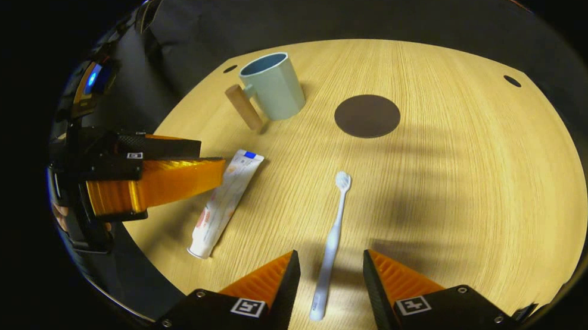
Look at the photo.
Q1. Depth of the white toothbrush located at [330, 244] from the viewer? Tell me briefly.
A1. The white toothbrush located at [330, 244] appears at a camera distance of 168 millimeters.

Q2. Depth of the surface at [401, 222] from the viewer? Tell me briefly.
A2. The surface at [401, 222] appears at a camera distance of 160 millimeters.

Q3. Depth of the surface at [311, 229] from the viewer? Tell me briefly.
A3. The surface at [311, 229] appears at a camera distance of 188 millimeters.

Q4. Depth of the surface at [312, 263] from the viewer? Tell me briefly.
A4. The surface at [312, 263] appears at a camera distance of 168 millimeters.

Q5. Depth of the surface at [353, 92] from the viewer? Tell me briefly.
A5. The surface at [353, 92] appears at a camera distance of 285 millimeters.

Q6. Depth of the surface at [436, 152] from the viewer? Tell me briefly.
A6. The surface at [436, 152] appears at a camera distance of 183 millimeters.

